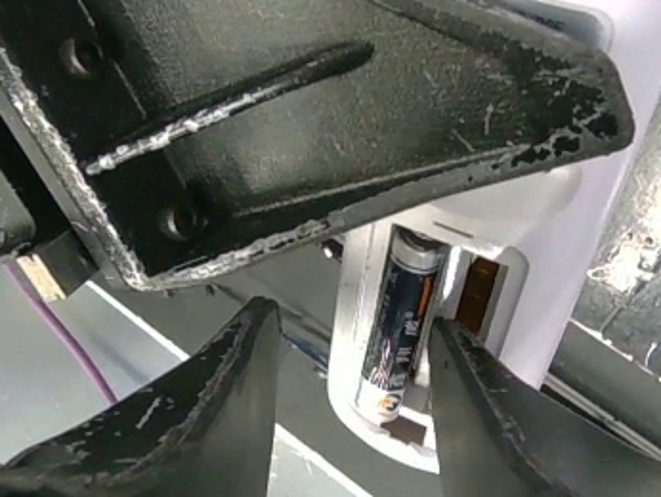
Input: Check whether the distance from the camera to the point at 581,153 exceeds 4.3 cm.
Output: yep
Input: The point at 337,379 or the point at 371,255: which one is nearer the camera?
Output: the point at 371,255
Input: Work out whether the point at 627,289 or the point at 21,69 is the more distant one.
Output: the point at 627,289
